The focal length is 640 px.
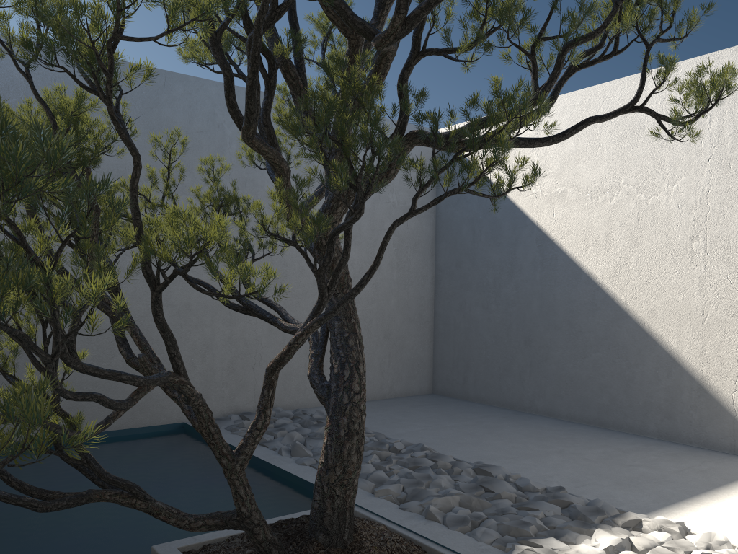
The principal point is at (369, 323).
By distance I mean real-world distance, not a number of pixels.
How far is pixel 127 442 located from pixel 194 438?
47cm

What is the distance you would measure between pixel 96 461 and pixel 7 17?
53.4 inches

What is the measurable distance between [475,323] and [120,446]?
134 inches

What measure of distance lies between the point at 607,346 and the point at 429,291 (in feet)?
6.83

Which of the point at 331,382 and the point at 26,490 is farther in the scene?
the point at 331,382

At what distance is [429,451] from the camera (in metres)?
4.19

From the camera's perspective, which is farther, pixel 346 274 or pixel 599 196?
pixel 599 196

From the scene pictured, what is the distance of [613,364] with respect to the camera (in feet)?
16.6

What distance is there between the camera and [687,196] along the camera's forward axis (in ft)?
15.0

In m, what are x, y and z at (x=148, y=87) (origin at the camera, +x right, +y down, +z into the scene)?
(-1.68, -1.79, 4.84)

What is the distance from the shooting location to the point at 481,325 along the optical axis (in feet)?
20.3

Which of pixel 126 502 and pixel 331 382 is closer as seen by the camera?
pixel 126 502

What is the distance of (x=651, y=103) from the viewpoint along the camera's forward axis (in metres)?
4.76

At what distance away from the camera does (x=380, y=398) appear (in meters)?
6.34

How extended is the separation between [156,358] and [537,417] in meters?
4.21

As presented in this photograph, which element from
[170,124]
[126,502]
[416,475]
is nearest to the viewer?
[126,502]

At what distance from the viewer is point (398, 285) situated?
252 inches

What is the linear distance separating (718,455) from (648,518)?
5.36 feet

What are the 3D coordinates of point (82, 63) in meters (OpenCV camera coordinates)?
(-0.62, -0.56, 1.38)

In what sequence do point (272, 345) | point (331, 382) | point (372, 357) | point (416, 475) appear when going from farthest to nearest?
1. point (372, 357)
2. point (272, 345)
3. point (416, 475)
4. point (331, 382)

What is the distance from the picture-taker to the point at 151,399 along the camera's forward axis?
497cm

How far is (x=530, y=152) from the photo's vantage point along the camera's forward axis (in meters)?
5.67

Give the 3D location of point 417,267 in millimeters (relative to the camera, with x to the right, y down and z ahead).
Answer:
(500, -575, 6546)
